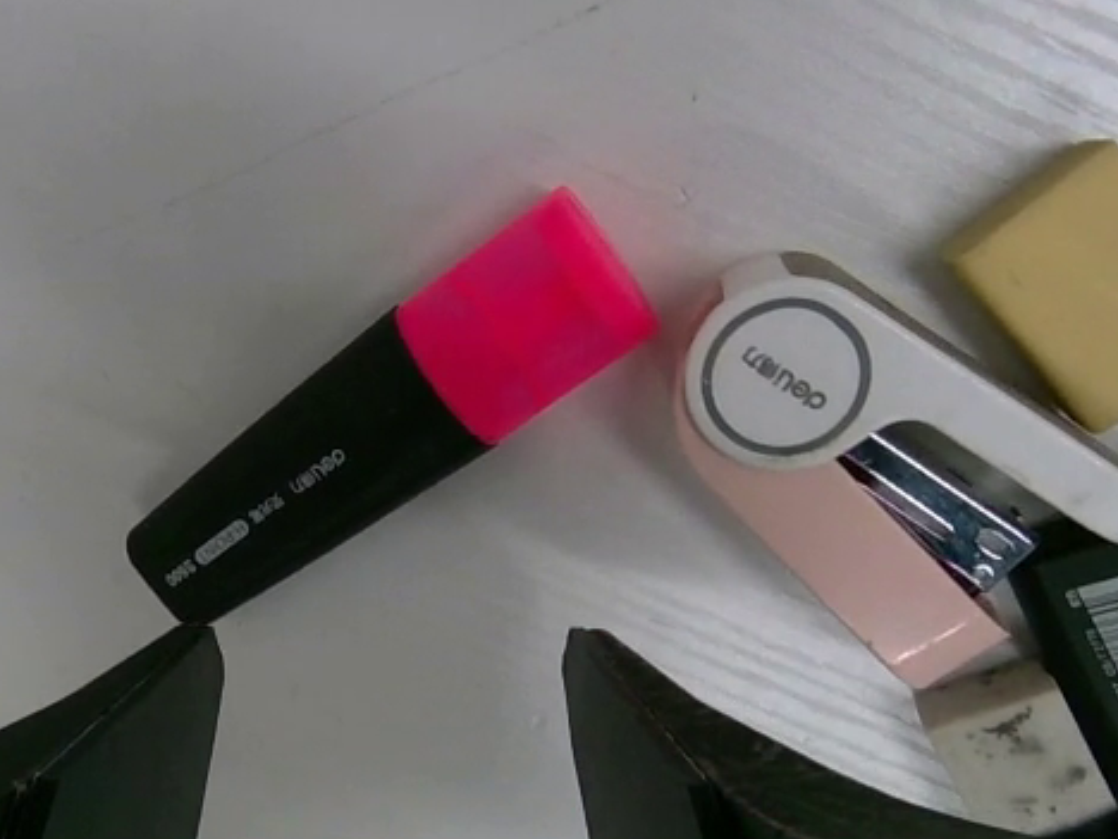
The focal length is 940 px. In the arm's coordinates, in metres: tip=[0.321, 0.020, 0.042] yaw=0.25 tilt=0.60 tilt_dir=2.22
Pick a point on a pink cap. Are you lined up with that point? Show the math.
Pink cap: at (543, 304)
Where the gripper would land if lowered vertically: (431, 581)
Offset right in the image ~ 0.022 m
Offset up in the image ~ 0.052 m
Image right, in the arm's axes = (cos(yaw), sin(yaw)) = (cos(0.25), sin(0.25)) = (0.969, 0.247)
Image up, in the arm's axes = (-sin(yaw), cos(yaw)) = (-0.247, 0.969)
Move = offset right * image right + offset up * image up = 0.022 * (0.969, 0.247) + 0.052 * (-0.247, 0.969) = (0.008, 0.056) m
Target = tip + move = (0.321, 0.020) + (0.008, 0.056) = (0.329, 0.076) m
Length of the move = sqrt(0.008**2 + 0.056**2) = 0.057 m
Lined up (within 0.02 m)? 0.057 >= 0.02, so no
